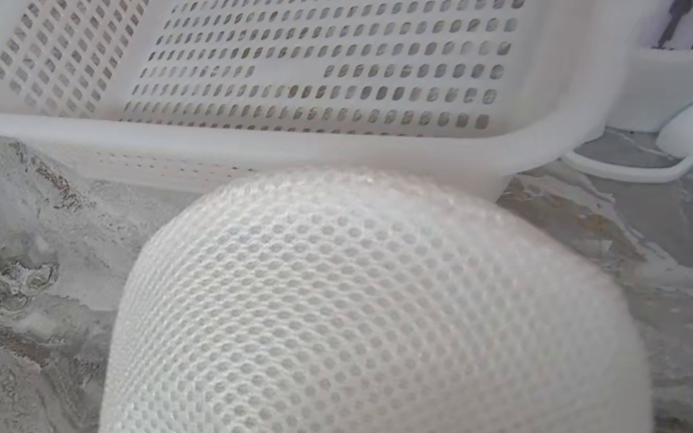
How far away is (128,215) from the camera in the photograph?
0.37 metres

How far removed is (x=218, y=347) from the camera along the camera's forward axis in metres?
0.14

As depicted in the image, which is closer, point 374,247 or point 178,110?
point 374,247

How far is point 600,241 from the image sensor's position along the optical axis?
305mm

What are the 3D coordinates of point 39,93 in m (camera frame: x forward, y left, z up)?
(0.362, 0.218, 0.087)

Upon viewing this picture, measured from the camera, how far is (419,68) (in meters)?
0.38

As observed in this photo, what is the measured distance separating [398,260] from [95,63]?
1.162 feet

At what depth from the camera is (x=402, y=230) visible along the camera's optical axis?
150 millimetres

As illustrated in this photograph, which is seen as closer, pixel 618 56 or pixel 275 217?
pixel 275 217

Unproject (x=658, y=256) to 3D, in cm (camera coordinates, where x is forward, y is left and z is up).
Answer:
(29.7, -13.0, -2.1)

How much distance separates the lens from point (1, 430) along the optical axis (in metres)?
0.29

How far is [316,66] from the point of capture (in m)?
0.39

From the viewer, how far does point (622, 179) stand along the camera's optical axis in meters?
0.32

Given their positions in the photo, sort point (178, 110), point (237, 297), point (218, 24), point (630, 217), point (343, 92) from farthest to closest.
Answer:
point (218, 24)
point (178, 110)
point (343, 92)
point (630, 217)
point (237, 297)

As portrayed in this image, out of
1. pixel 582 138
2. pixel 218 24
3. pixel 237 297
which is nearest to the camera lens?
pixel 237 297

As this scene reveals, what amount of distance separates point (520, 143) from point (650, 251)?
0.12 m

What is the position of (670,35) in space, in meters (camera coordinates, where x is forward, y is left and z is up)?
(0.316, -0.134, 0.070)

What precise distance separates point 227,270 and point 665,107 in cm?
24.2

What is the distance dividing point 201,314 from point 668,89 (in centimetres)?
24.8

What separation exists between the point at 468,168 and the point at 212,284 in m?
0.10

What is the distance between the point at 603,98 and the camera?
8.39 inches

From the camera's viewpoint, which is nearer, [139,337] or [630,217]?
[139,337]

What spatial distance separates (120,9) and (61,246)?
7.35 inches
